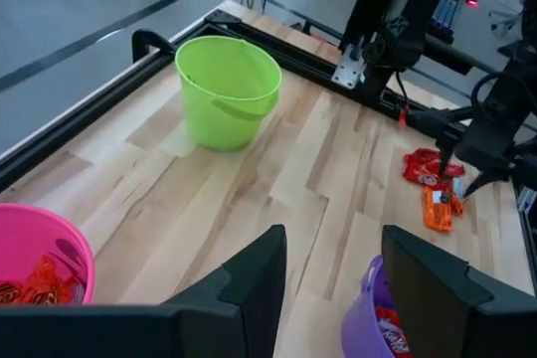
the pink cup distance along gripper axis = 0.14 meters
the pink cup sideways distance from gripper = left 0.24 meters
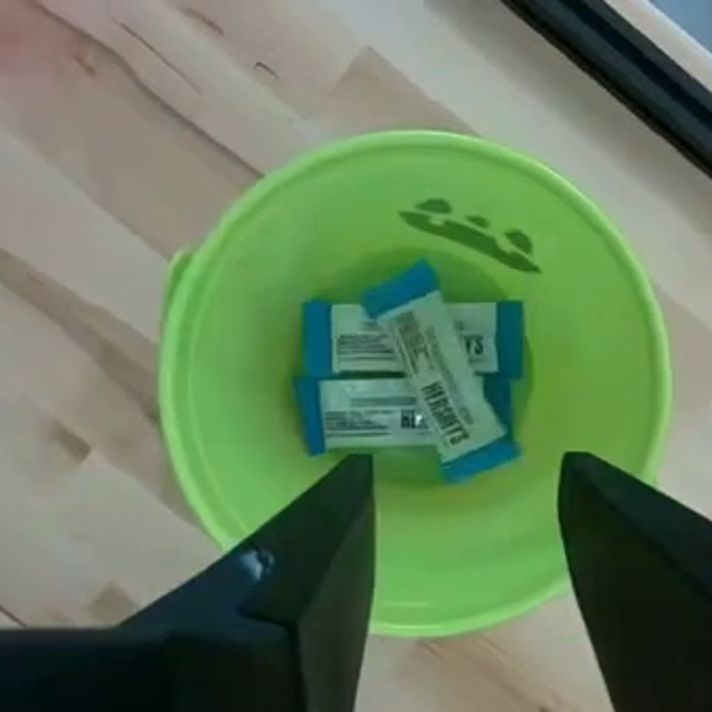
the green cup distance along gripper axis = 0.15 meters
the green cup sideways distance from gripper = left 0.02 meters
